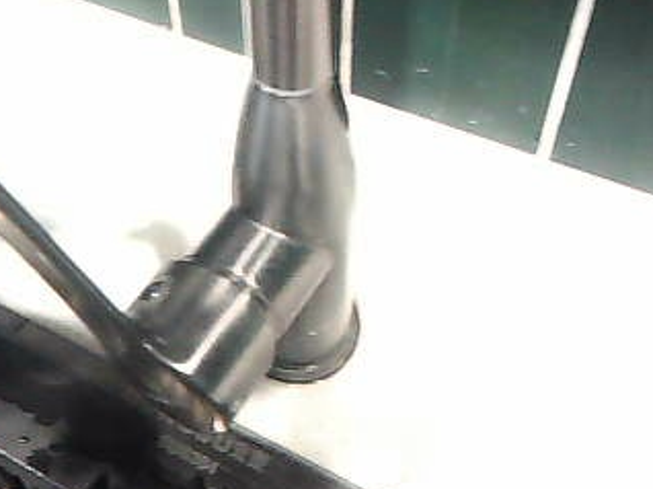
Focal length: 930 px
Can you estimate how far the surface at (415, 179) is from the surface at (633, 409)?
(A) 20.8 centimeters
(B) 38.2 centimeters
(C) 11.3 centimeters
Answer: C
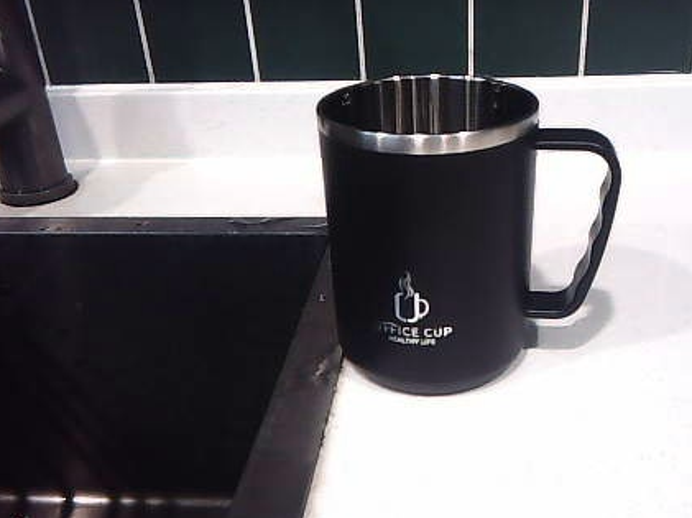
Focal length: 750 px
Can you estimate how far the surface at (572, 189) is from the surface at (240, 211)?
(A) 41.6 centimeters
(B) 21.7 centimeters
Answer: B
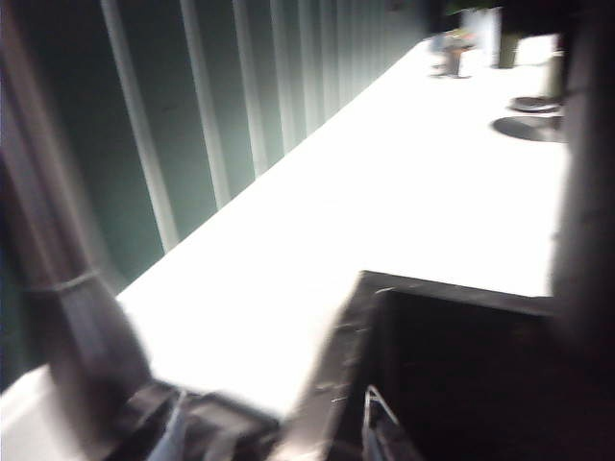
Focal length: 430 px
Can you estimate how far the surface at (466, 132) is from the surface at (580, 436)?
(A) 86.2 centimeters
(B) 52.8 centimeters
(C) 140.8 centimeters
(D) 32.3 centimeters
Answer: B
